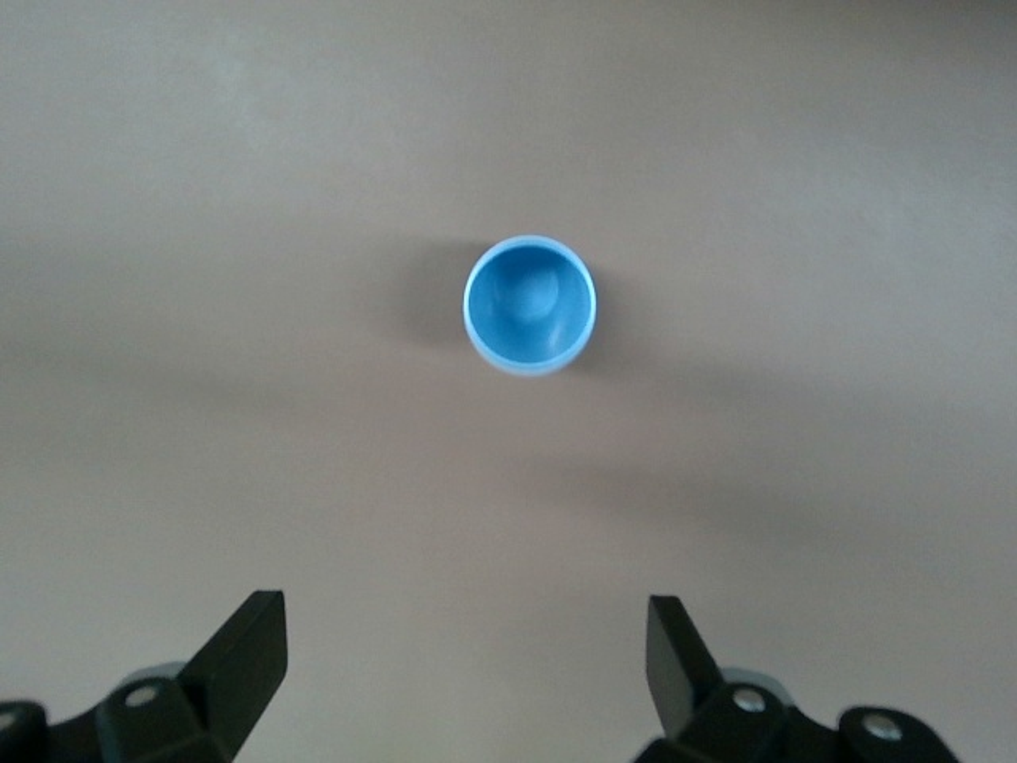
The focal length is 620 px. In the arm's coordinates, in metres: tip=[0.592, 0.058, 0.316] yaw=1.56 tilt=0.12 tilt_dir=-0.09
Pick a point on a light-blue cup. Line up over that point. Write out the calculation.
Light-blue cup: pixel (531, 294)
Where the gripper would land: (497, 366)
Gap right in the image ≈ 0.026 m
Gap up in the image ≈ 0.054 m
Image right, in the arm's axes = (cos(yaw), sin(yaw)) = (cos(1.56), sin(1.56)) = (0.011, 1.000)
Image up, in the arm's axes = (-sin(yaw), cos(yaw)) = (-1.000, 0.011)
Move = gap right × image right + gap up × image up = 0.026 × (0.011, 1.000) + 0.054 × (-1.000, 0.011) = (-0.054, 0.027) m
Goal = tip + move = (0.592, 0.058) + (-0.054, 0.027) = (0.538, 0.085) m
Length of the move = √((-0.054)² + 0.027²) = 0.060 m
Lined up to begin with (within 0.02 m)? 0.060 ≥ 0.02, so no
